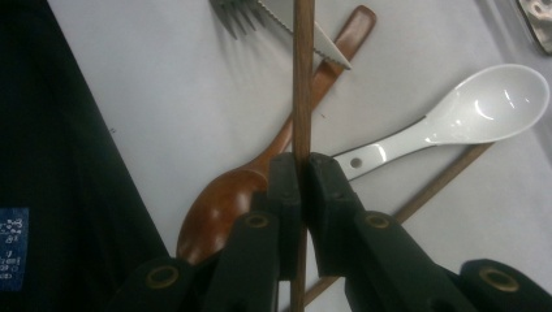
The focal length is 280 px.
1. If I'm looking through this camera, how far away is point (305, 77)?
0.084 metres
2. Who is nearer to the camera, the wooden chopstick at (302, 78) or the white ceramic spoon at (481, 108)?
The wooden chopstick
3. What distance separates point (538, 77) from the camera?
0.159 metres
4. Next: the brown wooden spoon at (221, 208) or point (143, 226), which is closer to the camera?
The brown wooden spoon at (221, 208)
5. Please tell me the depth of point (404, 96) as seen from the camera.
0.176 metres
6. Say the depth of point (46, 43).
0.172 metres
